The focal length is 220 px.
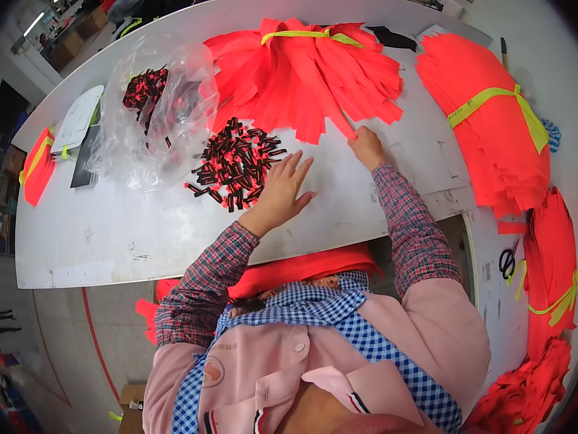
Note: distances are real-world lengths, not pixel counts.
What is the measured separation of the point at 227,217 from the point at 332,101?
425 mm

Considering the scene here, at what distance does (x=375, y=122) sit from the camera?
56.9 centimetres

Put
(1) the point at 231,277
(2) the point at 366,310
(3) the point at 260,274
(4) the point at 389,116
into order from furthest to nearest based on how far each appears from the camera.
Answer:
(4) the point at 389,116, (3) the point at 260,274, (1) the point at 231,277, (2) the point at 366,310

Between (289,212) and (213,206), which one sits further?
(213,206)

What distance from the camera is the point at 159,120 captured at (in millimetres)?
519

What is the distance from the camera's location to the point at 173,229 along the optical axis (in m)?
0.519

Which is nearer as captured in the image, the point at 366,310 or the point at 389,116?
the point at 366,310

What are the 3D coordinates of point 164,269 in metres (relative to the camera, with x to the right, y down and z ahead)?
(-0.320, 0.134, 0.495)

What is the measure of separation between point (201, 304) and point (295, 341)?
0.180 meters

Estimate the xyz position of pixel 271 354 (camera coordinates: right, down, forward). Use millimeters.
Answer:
(-18, 146, 204)

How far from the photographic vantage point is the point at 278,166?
42.6 centimetres

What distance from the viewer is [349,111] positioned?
1.896 ft

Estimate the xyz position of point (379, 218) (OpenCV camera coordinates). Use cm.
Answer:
(22.1, 0.4, 51.5)

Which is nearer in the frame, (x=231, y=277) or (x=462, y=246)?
(x=231, y=277)

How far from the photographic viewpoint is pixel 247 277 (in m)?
0.506

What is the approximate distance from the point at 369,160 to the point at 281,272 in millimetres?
326

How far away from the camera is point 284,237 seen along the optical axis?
0.514 m

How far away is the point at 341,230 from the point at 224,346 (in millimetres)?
378

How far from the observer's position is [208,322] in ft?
1.035

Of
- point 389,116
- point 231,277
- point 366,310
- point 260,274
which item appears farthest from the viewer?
point 389,116

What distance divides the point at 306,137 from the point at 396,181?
26.7 centimetres

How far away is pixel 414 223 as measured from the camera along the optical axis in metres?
0.342

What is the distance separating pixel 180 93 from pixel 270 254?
54.8 centimetres
